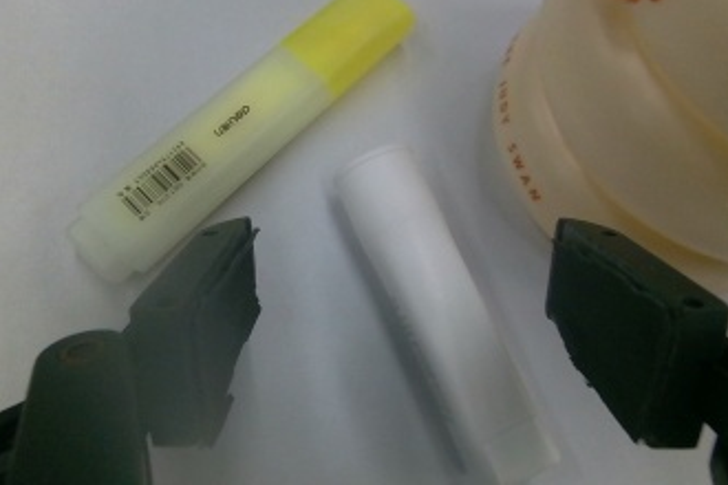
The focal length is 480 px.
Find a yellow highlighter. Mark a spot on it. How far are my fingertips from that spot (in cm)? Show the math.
Where the fingertips would meet: pixel (396, 247), depth: about 11.2 cm
Yellow highlighter: pixel (248, 135), depth: about 13.5 cm
Ahead = object depth - fingertip depth = 13.5 - 11.2 = 2.3 cm
Right of the fingertips: about -4.0 cm
Down from the fingertips: about -3.0 cm
Straight-line distance = sqrt(ahead^2 + right^2 + down^2) = sqrt(2.3^2 + (-4.0)^2 + (-3.0)^2) = 5.5 cm
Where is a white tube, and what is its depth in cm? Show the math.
Location: (433, 320)
Edge pixels: (408, 335), (482, 299)
Size in the image = sqrt((482 - 408)^2 + (335 - 299)^2) = 82 px
Actual size: about 2.1 cm
Distance from the camera = focal length * actual size / size in the image = 480 * 2.1 / 82 = 12.3 cm
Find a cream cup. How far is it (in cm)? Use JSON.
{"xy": [689, 100], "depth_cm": 8.4}
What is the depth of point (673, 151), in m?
0.093
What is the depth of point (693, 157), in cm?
9.1
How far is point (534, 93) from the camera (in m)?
0.125
